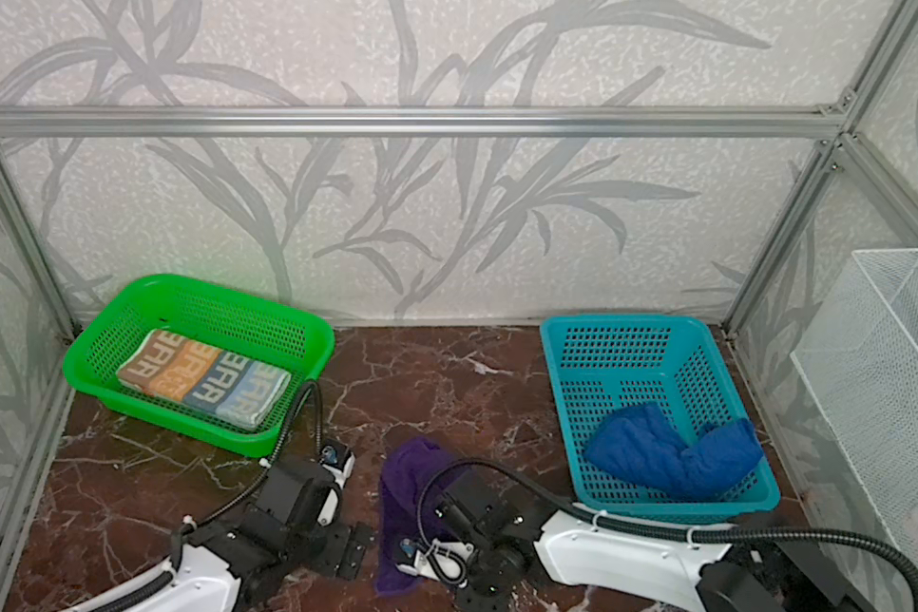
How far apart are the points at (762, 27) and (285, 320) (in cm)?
77.3
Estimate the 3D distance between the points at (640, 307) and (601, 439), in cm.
33.0
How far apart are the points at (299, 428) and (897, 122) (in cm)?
91.5
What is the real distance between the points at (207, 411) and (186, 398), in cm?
3.9
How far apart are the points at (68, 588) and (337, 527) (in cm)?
40.5
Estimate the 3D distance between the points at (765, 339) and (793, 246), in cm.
17.2
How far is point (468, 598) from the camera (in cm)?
82.1
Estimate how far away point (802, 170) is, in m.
1.044
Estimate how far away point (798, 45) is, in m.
0.911
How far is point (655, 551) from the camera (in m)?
0.549
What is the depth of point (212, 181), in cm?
105.8
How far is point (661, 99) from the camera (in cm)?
97.1
